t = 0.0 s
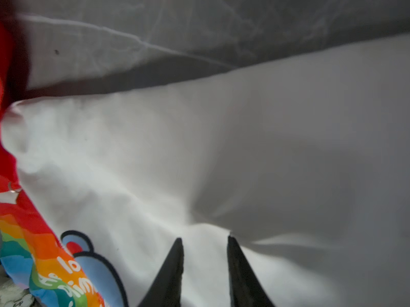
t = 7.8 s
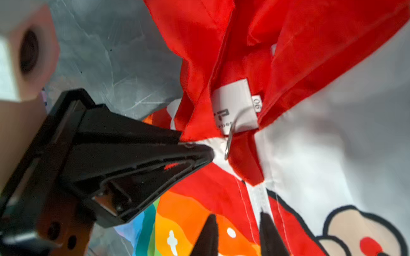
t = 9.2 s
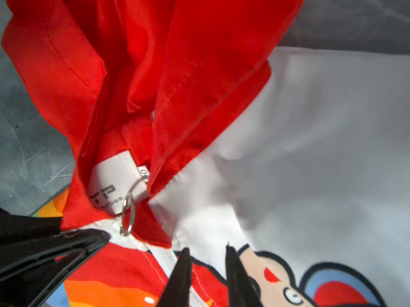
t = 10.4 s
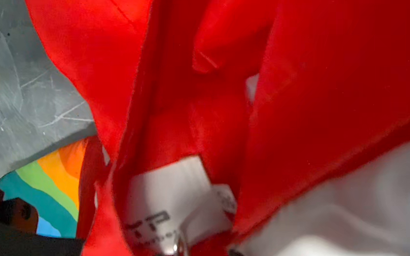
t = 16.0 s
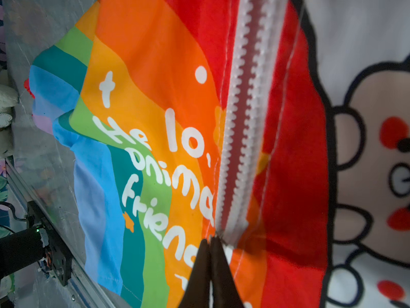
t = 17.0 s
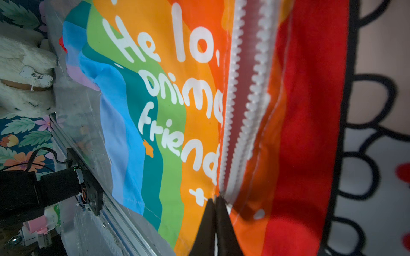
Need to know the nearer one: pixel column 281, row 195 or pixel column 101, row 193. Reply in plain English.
That's pixel column 281, row 195.
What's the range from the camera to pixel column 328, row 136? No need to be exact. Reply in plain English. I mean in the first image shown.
That's 7 centimetres.
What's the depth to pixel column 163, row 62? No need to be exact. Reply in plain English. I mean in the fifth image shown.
9 centimetres.
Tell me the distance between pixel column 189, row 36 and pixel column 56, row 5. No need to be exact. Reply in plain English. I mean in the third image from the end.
The distance is about 5 centimetres.
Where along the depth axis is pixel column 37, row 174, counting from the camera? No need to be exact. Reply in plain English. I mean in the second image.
It's about 12 centimetres away.
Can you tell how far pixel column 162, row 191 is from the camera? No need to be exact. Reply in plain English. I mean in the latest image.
Its depth is about 16 centimetres.
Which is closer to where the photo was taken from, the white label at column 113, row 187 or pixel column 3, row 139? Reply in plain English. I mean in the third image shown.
The white label at column 113, row 187 is nearer.
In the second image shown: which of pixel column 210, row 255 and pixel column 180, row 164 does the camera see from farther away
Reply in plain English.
I think pixel column 180, row 164.
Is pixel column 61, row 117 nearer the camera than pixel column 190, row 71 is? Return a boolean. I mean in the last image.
false
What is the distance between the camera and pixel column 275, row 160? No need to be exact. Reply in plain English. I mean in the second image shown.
15 centimetres, roughly.
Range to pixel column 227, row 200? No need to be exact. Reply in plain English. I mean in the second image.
Depth: 18 centimetres.
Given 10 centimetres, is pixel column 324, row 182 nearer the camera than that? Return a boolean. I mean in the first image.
true
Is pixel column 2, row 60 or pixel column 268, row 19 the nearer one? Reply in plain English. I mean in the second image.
Should be pixel column 2, row 60.
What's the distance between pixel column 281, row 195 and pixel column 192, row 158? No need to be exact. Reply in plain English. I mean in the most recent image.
It's about 7 centimetres.
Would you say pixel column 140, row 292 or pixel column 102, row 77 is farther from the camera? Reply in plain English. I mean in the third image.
Pixel column 140, row 292 sits farther back.
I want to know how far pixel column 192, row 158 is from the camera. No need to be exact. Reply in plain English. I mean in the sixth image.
The camera is 12 centimetres from pixel column 192, row 158.
